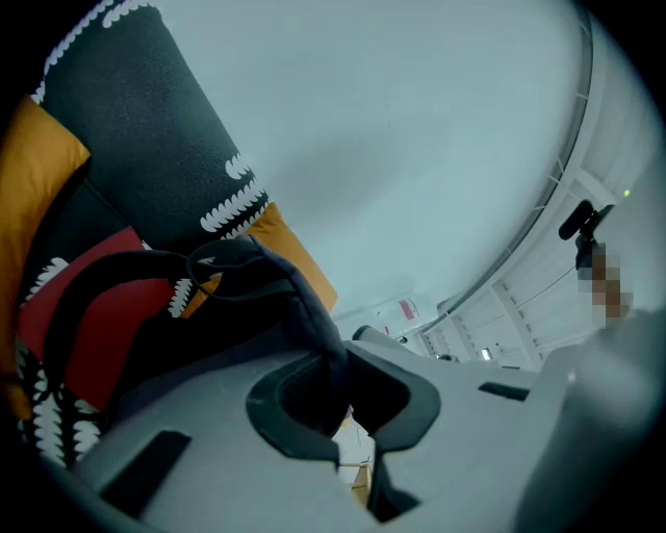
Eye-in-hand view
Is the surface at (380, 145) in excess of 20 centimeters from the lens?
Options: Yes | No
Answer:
Yes
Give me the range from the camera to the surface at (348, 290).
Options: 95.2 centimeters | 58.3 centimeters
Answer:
95.2 centimeters
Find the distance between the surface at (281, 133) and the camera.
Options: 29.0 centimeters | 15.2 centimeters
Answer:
29.0 centimeters
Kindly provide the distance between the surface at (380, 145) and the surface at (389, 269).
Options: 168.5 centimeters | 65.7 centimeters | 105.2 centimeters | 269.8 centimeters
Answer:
65.7 centimeters
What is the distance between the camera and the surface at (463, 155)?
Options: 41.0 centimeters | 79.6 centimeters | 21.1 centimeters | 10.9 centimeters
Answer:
41.0 centimeters
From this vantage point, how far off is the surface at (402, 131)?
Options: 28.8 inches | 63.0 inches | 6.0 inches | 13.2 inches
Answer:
13.2 inches
